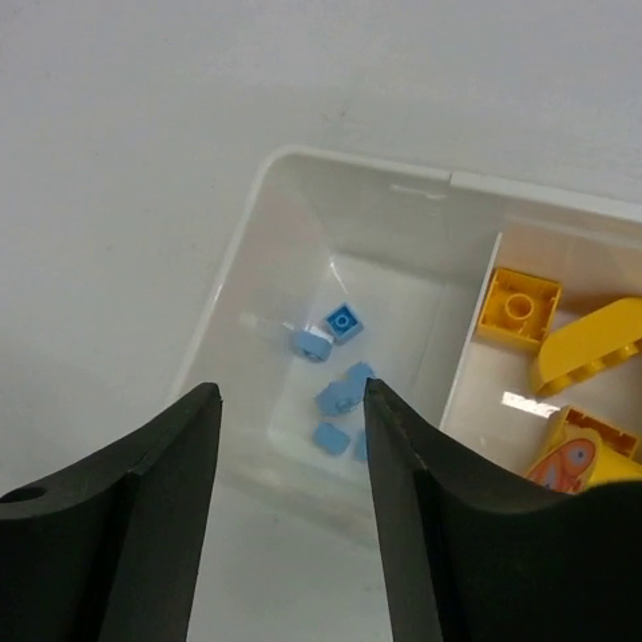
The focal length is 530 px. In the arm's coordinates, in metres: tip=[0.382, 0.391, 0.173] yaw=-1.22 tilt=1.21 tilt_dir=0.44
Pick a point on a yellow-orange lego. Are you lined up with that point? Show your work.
Yellow-orange lego: pixel (519, 304)
Spot straight below the gripper: (367, 444)
Offset right in the picture: about 0.082 m
Offset up in the picture: about 0.061 m
Picture right, in the arm's axes = (cos(yaw), sin(yaw)) = (cos(-1.22), sin(-1.22)) = (0.344, -0.939)
Picture up, in the arm's axes = (-sin(yaw), cos(yaw)) = (0.939, 0.344)
Move = offset right * picture right + offset up * picture up = 0.082 * (0.344, -0.939) + 0.061 * (0.939, 0.344) = (0.085, -0.056) m
Goal = tip + move = (0.382, 0.391) + (0.085, -0.056) = (0.467, 0.335) m
Length of the move = sqrt(0.085^2 + (-0.056)^2) = 0.102 m
Lined up (within 0.02 m)? 0.102 >= 0.02, so no
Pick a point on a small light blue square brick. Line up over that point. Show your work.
Small light blue square brick: pixel (312, 347)
Spot straight below the gripper: (367, 444)
Offset right in the picture: about -0.026 m
Offset up in the picture: about 0.052 m
Picture right, in the arm's axes = (cos(yaw), sin(yaw)) = (cos(-1.22), sin(-1.22)) = (0.344, -0.939)
Picture up, in the arm's axes = (-sin(yaw), cos(yaw)) = (0.939, 0.344)
Move = offset right * picture right + offset up * picture up = -0.026 * (0.344, -0.939) + 0.052 * (0.939, 0.344) = (0.040, 0.042) m
Goal = tip + move = (0.382, 0.391) + (0.040, 0.042) = (0.422, 0.433) m
Length of the move = sqrt(0.040^2 + 0.042^2) = 0.058 m
Lined up before the move (within 0.02 m)? 0.058 >= 0.02, so no
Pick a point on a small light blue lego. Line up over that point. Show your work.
Small light blue lego: pixel (329, 438)
Spot straight below the gripper: (367, 444)
Offset right in the picture: about -0.020 m
Offset up in the picture: about 0.004 m
Picture right, in the arm's axes = (cos(yaw), sin(yaw)) = (cos(-1.22), sin(-1.22)) = (0.344, -0.939)
Picture up, in the arm's axes = (-sin(yaw), cos(yaw)) = (0.939, 0.344)
Move = offset right * picture right + offset up * picture up = -0.020 * (0.344, -0.939) + 0.004 * (0.939, 0.344) = (-0.003, 0.020) m
Goal = tip + move = (0.382, 0.391) + (-0.003, 0.020) = (0.379, 0.411) m
Length of the move = sqrt((-0.003)^2 + 0.020^2) = 0.02022 m
Lined up before the move (within 0.02 m)? 0.02022 >= 0.02, so no
